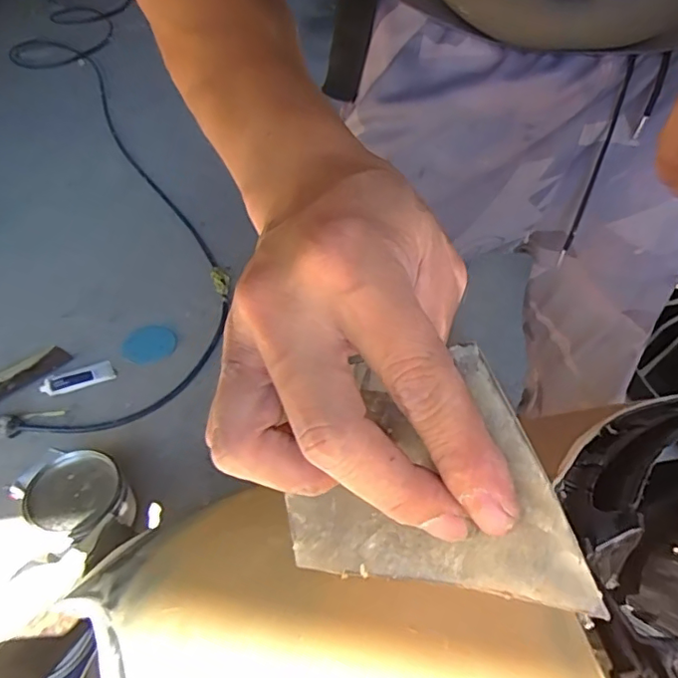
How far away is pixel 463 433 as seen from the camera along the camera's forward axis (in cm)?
15.1

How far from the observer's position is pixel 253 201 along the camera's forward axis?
236 millimetres

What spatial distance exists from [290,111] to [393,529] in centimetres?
17.4

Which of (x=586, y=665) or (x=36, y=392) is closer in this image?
(x=586, y=665)

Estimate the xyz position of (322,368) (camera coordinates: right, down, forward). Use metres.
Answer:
(-0.005, 0.008, 0.155)

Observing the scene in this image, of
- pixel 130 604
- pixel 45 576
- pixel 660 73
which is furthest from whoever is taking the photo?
pixel 45 576

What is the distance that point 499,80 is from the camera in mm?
412

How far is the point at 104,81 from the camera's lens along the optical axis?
2.354 metres

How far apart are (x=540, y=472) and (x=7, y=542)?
1.006m

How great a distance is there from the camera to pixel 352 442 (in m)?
0.149

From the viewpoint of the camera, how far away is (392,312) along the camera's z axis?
154mm

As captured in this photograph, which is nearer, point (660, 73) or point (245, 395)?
point (245, 395)

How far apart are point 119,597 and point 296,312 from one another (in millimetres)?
229

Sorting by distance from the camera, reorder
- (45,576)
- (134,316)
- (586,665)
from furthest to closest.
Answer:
1. (134,316)
2. (45,576)
3. (586,665)

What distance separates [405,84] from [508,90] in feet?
0.268

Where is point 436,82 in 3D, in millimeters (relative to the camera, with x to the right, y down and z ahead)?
(78, -205, 436)

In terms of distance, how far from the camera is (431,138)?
449 mm

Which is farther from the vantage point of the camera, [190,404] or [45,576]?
[190,404]

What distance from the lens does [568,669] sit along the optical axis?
13.2 centimetres

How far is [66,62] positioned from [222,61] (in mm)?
2683

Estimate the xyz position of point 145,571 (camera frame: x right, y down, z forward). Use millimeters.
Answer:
(-109, 132, 319)

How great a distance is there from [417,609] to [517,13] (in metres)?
0.392

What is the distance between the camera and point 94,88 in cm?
224.7
